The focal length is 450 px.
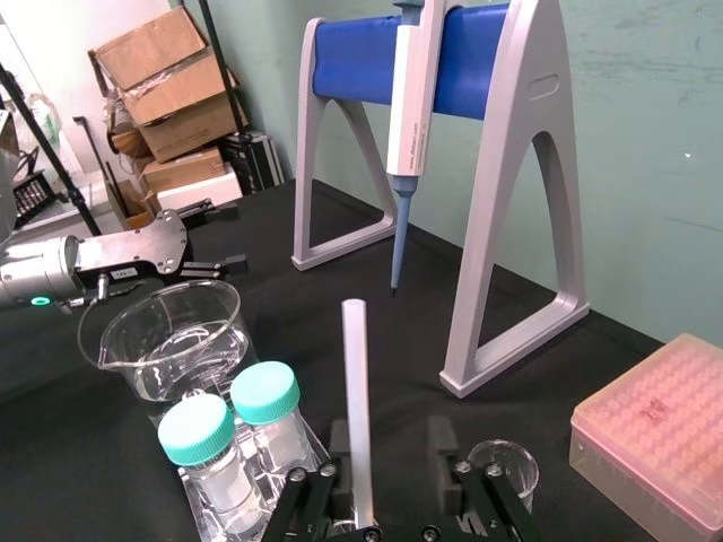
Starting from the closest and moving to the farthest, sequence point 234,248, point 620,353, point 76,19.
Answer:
point 620,353, point 234,248, point 76,19

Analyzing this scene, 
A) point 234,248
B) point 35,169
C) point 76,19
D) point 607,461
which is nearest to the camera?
point 607,461

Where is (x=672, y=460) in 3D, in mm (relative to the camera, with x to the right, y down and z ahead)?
(164, 97, 235)

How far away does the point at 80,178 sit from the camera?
1389 mm

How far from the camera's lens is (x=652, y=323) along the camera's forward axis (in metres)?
0.682

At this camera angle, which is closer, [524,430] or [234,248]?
[524,430]

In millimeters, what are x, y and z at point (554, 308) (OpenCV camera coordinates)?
(174, 28, 410)

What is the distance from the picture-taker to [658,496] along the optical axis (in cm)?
23.3

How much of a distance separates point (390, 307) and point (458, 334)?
0.460ft

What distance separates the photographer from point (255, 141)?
5.288 feet

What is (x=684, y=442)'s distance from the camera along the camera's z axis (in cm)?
24.3

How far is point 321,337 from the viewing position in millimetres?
449

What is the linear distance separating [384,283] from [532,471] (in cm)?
29.4

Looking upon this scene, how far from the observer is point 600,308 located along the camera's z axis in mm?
753

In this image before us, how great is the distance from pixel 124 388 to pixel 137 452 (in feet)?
0.294

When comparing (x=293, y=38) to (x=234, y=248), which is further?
(x=293, y=38)

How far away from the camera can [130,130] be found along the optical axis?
187.8 centimetres

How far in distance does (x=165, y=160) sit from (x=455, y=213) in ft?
4.068

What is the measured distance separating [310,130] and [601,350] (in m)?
0.363

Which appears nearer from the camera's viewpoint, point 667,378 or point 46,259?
point 667,378

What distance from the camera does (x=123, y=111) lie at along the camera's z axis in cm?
183.3

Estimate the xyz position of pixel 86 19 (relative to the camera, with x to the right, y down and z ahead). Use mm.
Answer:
(-1262, -1170, 1993)

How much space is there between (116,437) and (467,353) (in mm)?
300
